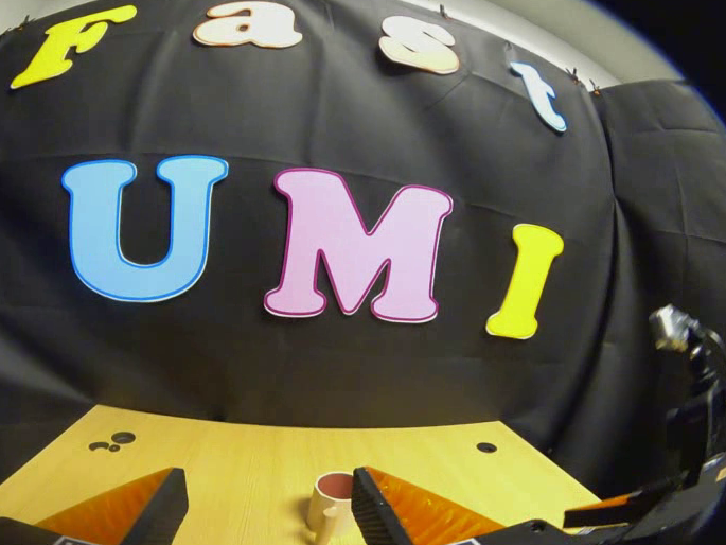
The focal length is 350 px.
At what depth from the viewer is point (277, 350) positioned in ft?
2.08

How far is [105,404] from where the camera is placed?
1.809ft

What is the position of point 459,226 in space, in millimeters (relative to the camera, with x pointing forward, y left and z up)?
(709, -210, 115)

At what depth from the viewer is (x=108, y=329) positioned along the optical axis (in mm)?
526

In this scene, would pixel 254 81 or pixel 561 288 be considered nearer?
pixel 254 81

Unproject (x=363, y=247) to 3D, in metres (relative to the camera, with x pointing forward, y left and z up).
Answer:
(0.650, -0.001, 0.054)

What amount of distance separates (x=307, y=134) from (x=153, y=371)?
0.64m

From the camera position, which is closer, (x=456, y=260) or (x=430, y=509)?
(x=430, y=509)

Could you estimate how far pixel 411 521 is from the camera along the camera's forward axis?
90 millimetres

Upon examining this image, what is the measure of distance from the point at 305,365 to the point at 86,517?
60.8 centimetres

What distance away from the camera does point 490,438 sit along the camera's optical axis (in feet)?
2.40

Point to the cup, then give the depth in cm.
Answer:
[331,507], 33.8 cm

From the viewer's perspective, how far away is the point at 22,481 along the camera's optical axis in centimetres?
21.8

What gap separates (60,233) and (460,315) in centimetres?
86.9

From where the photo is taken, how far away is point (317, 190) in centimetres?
61.8

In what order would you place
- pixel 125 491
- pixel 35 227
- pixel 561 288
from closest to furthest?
pixel 125 491 < pixel 35 227 < pixel 561 288

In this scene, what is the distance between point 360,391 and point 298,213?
17.26 inches

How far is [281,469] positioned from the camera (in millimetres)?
509
